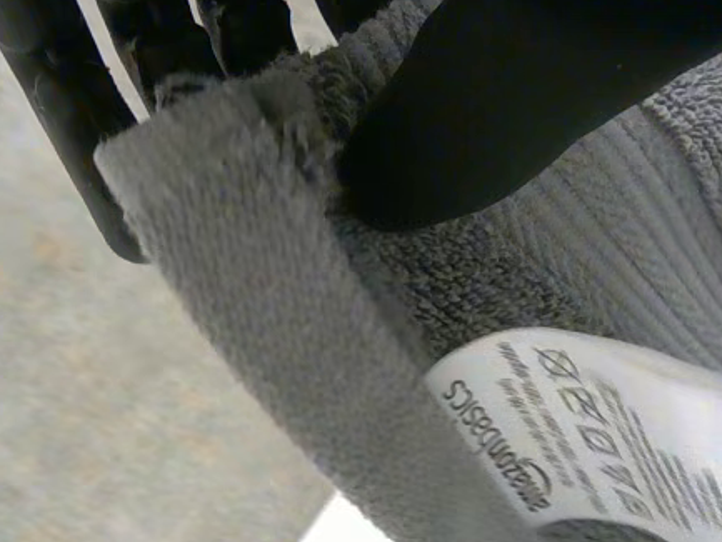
Would point column 185, row 391 be more than 1000 mm from the camera in this shot? no
Estimate the distance between the camera and point column 12, row 491. 624 mm.
Is point column 84, row 516 more than 1000 mm from where the picture was taken? no
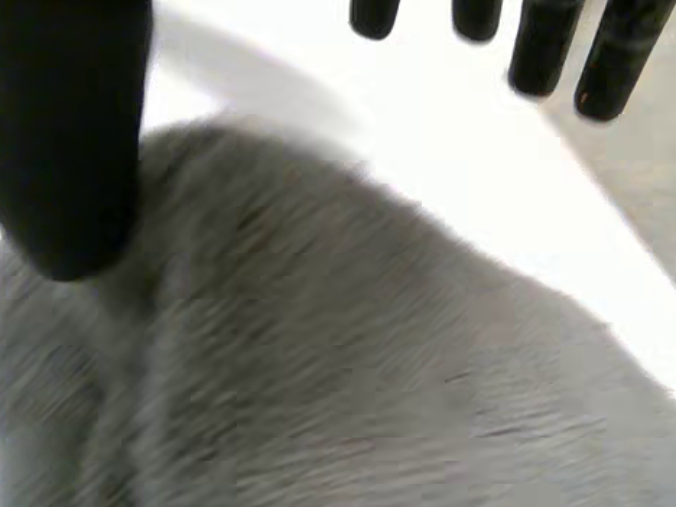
Would point column 640, row 136 be more than 300 mm from the camera in this shot? yes
Estimate the distance between the camera and point column 673, row 218. 610 mm.
Is point column 382, row 71 more than 1000 mm from where the picture was taken? no
